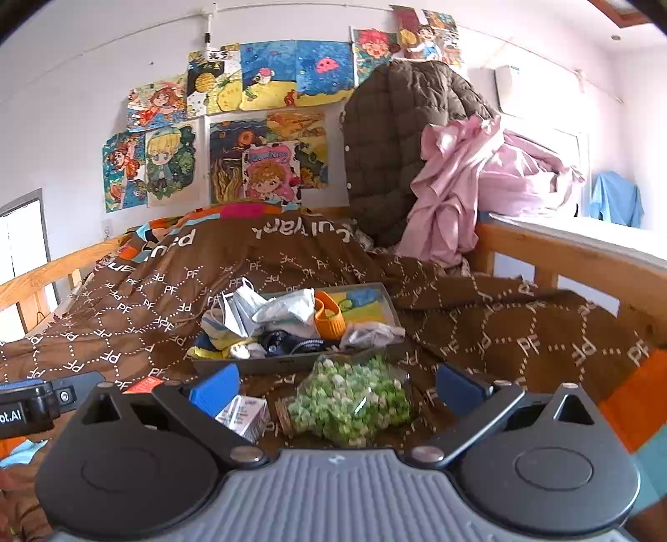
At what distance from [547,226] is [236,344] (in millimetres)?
601

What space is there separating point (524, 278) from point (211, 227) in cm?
86.7

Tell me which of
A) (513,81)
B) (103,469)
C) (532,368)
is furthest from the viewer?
(513,81)

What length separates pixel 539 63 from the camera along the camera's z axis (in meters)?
1.29

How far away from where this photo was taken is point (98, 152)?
1.07 metres

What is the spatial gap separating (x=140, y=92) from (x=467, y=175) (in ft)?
4.84

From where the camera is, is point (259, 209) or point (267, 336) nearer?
point (267, 336)

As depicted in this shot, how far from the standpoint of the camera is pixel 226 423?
1.128ft

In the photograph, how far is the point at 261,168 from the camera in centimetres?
126.4

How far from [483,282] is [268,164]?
1117 millimetres

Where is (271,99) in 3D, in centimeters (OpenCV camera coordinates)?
(-30.2, -85.8, 118.0)

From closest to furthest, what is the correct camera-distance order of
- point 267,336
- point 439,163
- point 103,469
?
1. point 103,469
2. point 267,336
3. point 439,163

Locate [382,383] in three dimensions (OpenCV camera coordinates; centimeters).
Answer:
(5.5, 11.4, 36.4)

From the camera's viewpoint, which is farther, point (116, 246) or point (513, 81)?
point (513, 81)

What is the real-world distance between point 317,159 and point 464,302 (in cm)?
107.3

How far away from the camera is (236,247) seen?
2.795 feet

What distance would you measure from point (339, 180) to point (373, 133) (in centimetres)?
42.2

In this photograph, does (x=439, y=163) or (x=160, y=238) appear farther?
(x=160, y=238)

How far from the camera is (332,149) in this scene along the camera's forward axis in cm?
130.1

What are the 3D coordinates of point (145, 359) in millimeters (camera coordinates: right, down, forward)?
(-359, 131, 485)

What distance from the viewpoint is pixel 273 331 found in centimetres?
50.9

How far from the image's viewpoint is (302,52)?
3.719ft

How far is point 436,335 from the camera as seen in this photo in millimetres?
492
